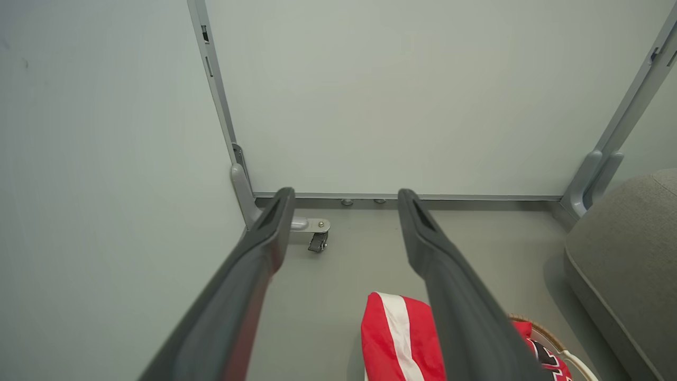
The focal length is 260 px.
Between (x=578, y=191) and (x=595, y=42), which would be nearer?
(x=595, y=42)

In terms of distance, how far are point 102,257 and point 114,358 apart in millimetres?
114

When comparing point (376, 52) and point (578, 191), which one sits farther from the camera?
point (578, 191)

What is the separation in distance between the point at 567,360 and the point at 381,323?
0.267 m

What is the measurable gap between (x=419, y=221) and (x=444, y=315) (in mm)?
31

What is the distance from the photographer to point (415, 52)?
0.526m

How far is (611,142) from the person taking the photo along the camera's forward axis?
0.647 metres

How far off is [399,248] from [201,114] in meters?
0.549

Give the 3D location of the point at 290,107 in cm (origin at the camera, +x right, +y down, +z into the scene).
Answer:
(-11.1, -17.3, 59.2)

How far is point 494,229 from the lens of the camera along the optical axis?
741 millimetres

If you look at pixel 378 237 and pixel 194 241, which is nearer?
pixel 194 241

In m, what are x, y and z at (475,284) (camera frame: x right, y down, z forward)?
(0.036, 0.027, 0.066)

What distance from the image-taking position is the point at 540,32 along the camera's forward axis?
50.2 cm

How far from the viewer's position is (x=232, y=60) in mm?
531

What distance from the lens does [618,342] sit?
419 mm

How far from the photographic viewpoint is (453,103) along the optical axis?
23.18 inches

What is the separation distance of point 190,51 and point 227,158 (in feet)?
0.674

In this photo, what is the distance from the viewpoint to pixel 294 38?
508 millimetres

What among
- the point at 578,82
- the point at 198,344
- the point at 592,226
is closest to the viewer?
the point at 198,344

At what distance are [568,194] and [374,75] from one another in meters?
0.674

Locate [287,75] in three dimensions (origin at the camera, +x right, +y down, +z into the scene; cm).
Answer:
(-11.1, -23.0, 55.0)

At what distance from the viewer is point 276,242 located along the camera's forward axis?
0.270 ft

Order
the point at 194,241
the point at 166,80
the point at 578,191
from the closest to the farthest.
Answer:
the point at 166,80
the point at 194,241
the point at 578,191
